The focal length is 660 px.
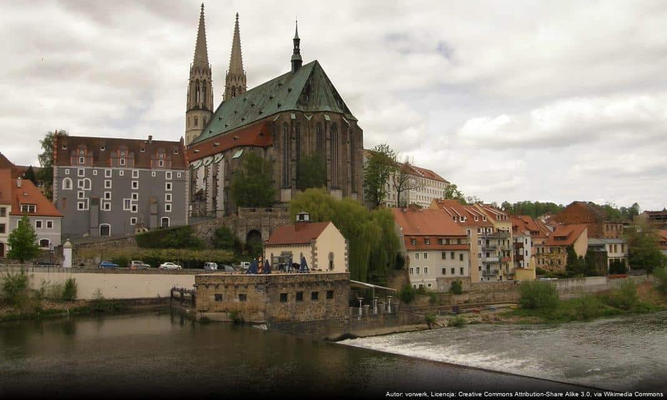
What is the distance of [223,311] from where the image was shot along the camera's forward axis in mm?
47312

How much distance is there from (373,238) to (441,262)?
11.4m

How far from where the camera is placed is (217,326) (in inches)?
1806

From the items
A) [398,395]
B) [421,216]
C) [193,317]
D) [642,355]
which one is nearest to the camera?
[398,395]

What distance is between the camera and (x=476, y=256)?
72625 millimetres

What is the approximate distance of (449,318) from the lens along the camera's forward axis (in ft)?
176

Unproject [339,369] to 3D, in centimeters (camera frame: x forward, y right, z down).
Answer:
(3441, 31, 882)

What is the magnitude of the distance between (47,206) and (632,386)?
2257 inches

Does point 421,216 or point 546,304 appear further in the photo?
point 421,216

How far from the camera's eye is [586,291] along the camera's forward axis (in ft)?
234

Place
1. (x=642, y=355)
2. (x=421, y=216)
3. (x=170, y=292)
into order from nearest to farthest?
(x=642, y=355), (x=170, y=292), (x=421, y=216)

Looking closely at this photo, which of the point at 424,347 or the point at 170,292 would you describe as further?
the point at 170,292

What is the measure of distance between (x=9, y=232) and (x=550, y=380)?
5101 cm

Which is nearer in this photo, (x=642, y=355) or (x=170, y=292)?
(x=642, y=355)

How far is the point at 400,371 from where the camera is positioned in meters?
33.8

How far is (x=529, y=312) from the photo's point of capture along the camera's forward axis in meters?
58.1

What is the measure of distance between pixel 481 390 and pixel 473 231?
4464cm

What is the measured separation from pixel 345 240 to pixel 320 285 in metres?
8.70

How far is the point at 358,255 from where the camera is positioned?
5962 cm

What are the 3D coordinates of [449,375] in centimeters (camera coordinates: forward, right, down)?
(3284, 577, 873)

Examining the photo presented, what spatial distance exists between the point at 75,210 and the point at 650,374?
65869 mm

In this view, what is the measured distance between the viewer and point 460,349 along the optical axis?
4047 cm

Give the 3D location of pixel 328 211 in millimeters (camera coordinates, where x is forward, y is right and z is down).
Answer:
(63438, -451, 1112)
